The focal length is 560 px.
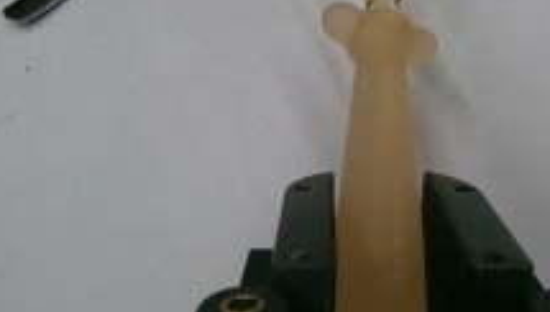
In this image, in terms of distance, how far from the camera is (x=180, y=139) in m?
0.144

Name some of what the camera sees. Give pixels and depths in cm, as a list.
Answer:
- translucent amber plastic spoon (382, 111): 9.5 cm

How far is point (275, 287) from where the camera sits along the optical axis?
6.9 centimetres

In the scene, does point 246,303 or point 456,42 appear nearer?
point 246,303

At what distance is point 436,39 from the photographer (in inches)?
5.42

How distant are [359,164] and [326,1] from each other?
82 mm

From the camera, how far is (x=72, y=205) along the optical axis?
14.0 cm

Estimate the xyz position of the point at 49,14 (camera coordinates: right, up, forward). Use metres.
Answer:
(-0.065, 0.041, 0.170)

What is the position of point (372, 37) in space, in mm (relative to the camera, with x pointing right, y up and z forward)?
(19, 23, 108)

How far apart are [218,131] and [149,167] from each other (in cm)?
1.9

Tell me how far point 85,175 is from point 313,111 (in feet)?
0.195

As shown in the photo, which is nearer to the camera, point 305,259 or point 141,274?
point 305,259

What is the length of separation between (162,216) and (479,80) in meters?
0.086

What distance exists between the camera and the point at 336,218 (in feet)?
0.281

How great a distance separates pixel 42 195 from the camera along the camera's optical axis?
143 mm

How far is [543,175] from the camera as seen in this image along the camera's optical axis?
0.412 ft

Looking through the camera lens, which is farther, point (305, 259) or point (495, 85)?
point (495, 85)

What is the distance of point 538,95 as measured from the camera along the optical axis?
0.135 meters
